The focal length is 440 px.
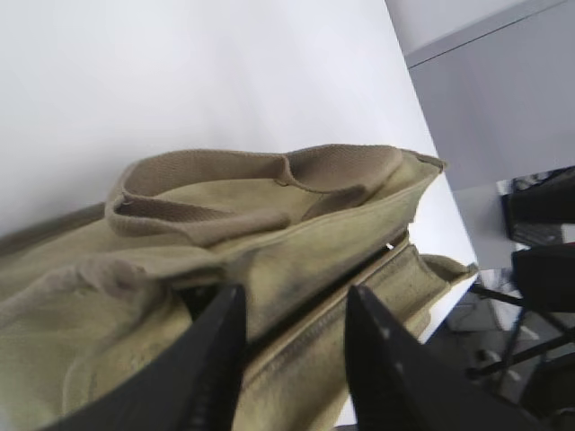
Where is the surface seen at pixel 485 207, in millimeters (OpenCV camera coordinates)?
(397, 10, 900)

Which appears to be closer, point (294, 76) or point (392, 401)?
point (392, 401)

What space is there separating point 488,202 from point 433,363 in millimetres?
892

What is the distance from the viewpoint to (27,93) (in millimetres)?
257

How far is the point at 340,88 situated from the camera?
0.466 m

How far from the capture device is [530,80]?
0.728 meters

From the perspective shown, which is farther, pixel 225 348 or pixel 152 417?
pixel 225 348

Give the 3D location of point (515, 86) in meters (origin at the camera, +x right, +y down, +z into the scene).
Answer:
(0.377, -0.195, 0.744)

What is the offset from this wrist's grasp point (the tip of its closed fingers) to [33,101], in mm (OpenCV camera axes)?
(-151, -92, 139)

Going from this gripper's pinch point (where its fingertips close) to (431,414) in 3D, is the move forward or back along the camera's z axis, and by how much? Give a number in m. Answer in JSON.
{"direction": "back", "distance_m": 0.056}

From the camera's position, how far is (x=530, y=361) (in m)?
1.009

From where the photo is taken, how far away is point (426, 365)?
0.080m

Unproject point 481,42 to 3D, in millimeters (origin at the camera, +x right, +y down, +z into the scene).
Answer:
(310, -260, 722)

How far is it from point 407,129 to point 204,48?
0.304 meters

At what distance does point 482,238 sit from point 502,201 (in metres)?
0.098

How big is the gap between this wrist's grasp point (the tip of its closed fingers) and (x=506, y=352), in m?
1.084

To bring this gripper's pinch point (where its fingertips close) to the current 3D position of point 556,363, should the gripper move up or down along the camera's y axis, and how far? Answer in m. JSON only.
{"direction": "down", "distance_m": 0.316}

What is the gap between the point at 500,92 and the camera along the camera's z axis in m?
0.760

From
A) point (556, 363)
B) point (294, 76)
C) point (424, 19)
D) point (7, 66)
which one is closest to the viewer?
point (7, 66)

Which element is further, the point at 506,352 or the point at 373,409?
the point at 506,352

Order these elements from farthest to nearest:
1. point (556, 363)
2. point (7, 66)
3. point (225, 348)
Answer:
point (556, 363)
point (7, 66)
point (225, 348)

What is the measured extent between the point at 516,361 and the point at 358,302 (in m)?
1.097

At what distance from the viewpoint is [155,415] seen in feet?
0.208

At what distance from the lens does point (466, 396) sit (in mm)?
70

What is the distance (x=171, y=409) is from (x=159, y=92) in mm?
277

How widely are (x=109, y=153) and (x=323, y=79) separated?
0.797 ft

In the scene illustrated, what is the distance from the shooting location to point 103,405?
0.218 ft
